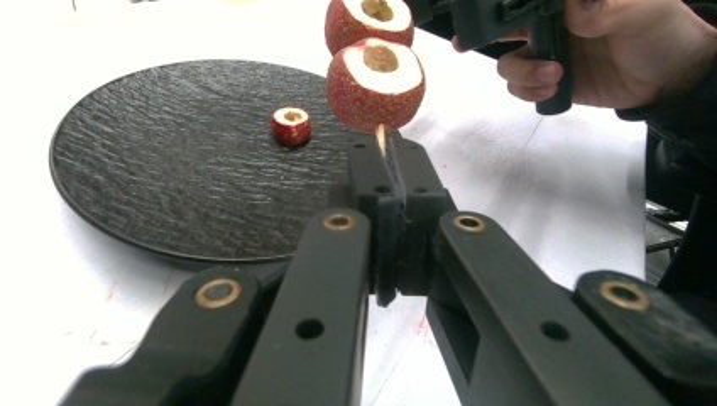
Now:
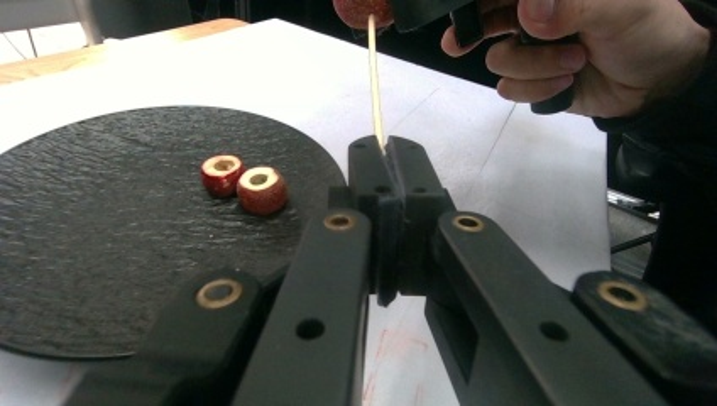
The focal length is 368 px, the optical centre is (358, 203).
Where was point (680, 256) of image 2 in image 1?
[707, 250]
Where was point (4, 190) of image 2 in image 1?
[104, 119]
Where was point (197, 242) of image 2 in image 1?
[269, 181]
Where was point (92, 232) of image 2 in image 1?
[178, 163]
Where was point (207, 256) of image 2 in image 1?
[279, 193]
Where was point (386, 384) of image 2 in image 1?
hidden
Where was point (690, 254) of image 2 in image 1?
out of view
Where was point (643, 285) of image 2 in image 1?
on the gripper
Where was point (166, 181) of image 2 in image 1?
[238, 127]
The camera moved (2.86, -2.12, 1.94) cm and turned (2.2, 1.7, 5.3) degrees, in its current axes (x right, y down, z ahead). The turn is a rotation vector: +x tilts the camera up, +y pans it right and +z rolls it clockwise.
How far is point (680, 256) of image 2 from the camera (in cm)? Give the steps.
In image 1: (707, 250)
Lens distortion: small
With the camera's turn undone = (707, 250) rotated by (-2.2, -1.7, -5.3) degrees = (692, 232)
Shift in y = 232 − 256 = -24 px
Pixels from centre = 232 − 203 = 29 px
Depth = (focal length × move down − pixels from centre × move ahead) ÷ shift = (368 × (-2.12) − 29 × 1.94) ÷ (-24) = (-780.16 − 56.26) ÷ (-24) = -836.42 ÷ (-24) = 34.9 cm
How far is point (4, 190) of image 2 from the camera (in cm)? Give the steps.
In image 1: (104, 119)
Lens distortion: small
With the camera's turn undone = (104, 119) rotated by (-2.2, -1.7, -5.3) degrees = (83, 157)
Shift in x = 83 − 4 = 79 px
Pixels from centre = 83 − 358 = -275 px
Depth = (focal length × move right − pixels from centre × move ahead) ÷ shift = (368 × 2.86 − (-275) × 1.94) ÷ 79 = (1052.48 − (-533.5)) ÷ 79 = 1585.98 ÷ 79 = 20.1 cm
